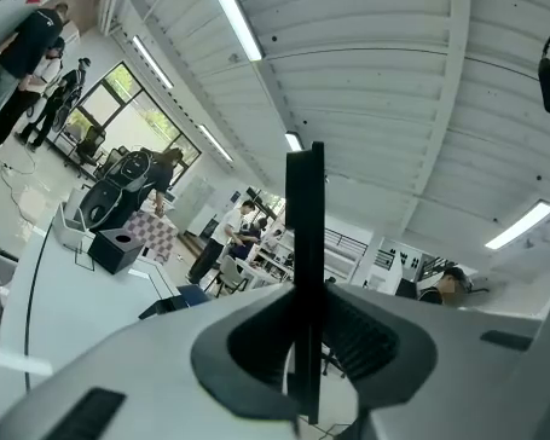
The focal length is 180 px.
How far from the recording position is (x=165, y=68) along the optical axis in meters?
2.794

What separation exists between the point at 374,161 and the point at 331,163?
0.813 meters

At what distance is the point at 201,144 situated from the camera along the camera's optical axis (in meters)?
5.060

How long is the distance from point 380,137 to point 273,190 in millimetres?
3821

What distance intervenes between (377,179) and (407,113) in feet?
4.298

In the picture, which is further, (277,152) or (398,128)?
(277,152)

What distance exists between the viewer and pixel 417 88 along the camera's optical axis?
1.044 metres

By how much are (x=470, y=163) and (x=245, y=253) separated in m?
3.709

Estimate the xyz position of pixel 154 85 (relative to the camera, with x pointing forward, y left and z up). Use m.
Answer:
(3.626, 3.271, 3.272)

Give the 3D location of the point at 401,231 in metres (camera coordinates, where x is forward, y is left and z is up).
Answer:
(3.104, -2.478, -0.297)

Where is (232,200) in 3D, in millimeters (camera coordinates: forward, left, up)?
(6429, 1490, 679)

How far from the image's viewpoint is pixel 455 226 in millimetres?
2208

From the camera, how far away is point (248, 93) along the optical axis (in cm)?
248.8

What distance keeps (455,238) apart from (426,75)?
10.096 ft

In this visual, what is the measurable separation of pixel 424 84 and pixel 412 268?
8.463 m

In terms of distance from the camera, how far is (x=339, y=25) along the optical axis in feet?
3.177

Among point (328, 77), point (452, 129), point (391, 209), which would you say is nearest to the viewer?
point (452, 129)

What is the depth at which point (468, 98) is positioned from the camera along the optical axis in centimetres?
78.1

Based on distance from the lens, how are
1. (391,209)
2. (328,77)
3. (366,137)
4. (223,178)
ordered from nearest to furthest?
1. (328,77)
2. (366,137)
3. (391,209)
4. (223,178)

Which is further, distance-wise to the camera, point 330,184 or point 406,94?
point 330,184

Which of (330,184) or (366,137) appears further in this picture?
(330,184)

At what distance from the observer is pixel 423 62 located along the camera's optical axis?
2.684ft

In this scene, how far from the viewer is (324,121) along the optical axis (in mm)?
2138
